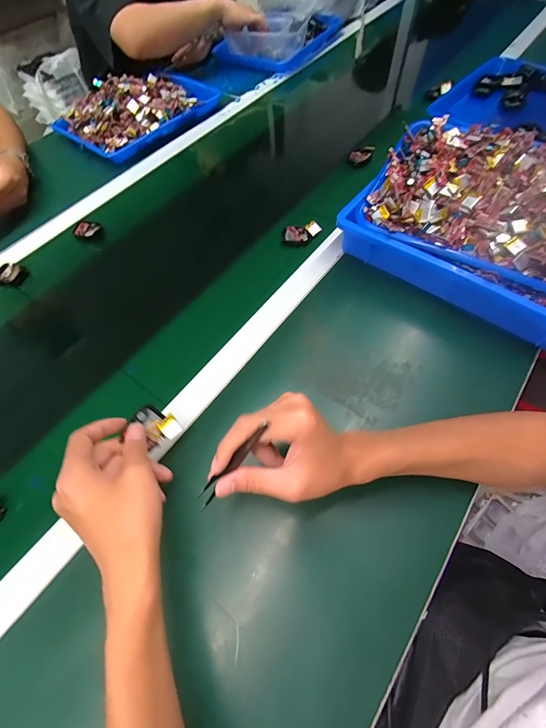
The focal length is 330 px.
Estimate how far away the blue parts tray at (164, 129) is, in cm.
75.0
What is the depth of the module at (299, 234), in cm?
55.3
